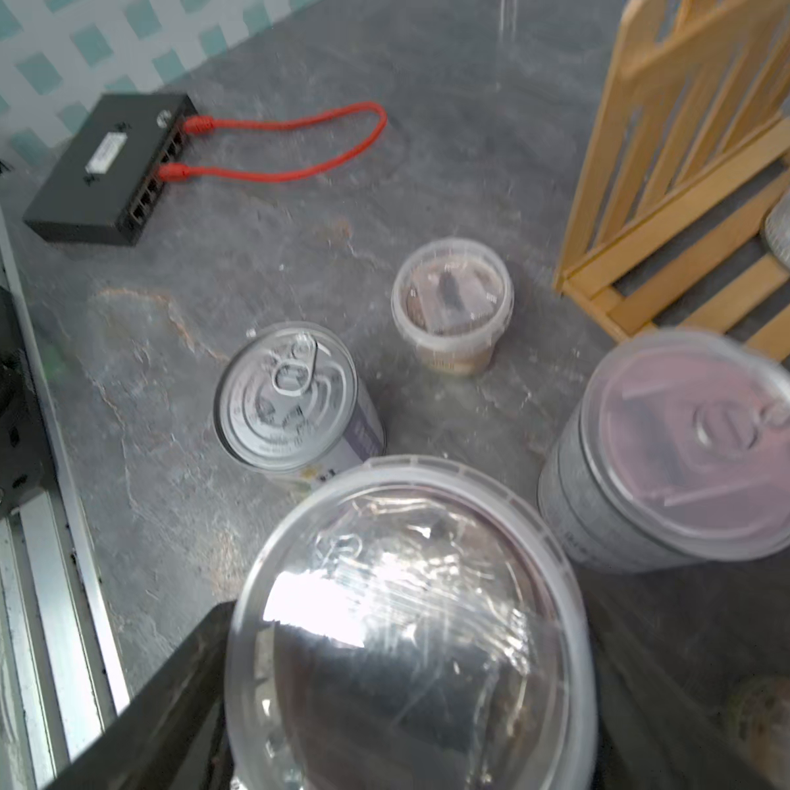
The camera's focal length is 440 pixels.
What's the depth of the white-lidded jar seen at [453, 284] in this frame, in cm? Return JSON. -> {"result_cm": 25.9}
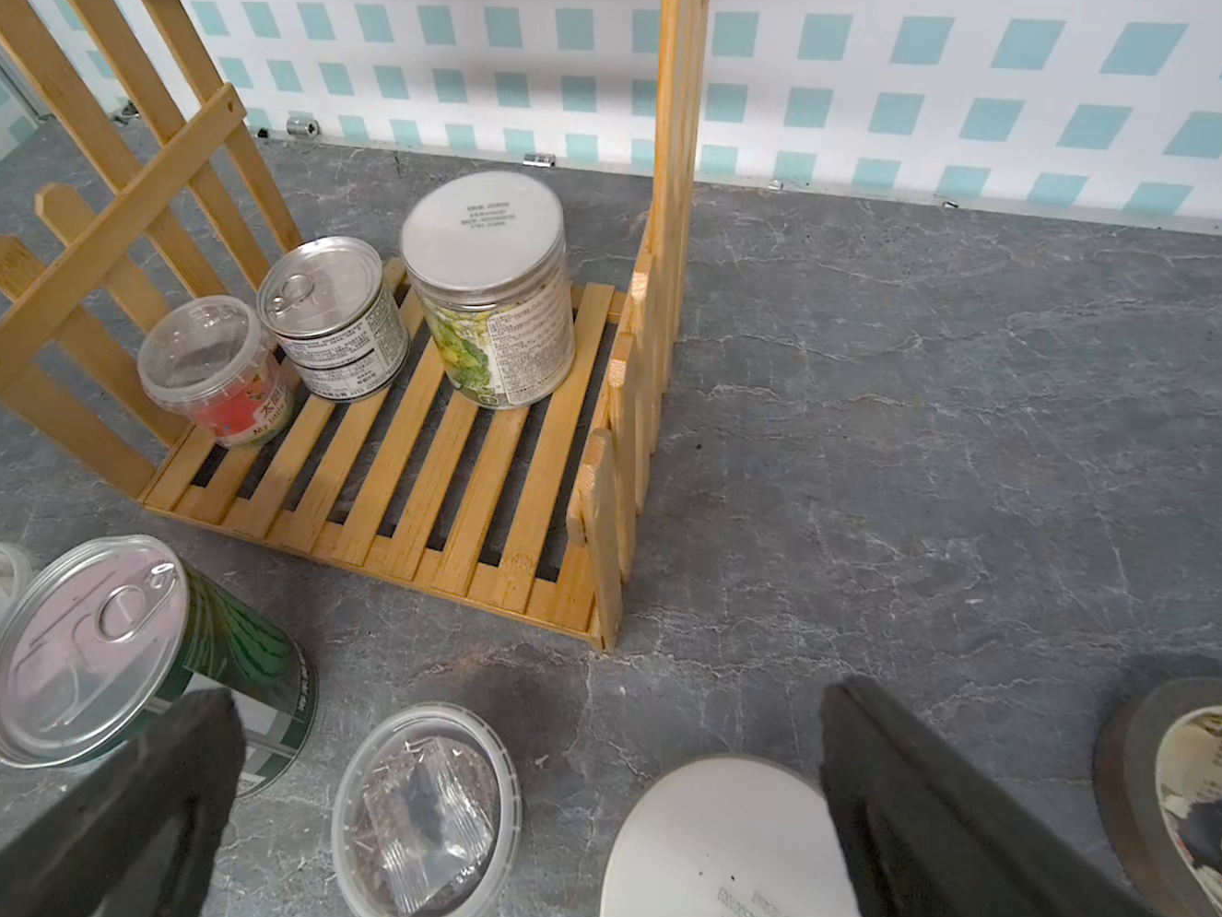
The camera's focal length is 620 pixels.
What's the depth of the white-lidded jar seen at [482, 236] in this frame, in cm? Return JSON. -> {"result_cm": 31.8}
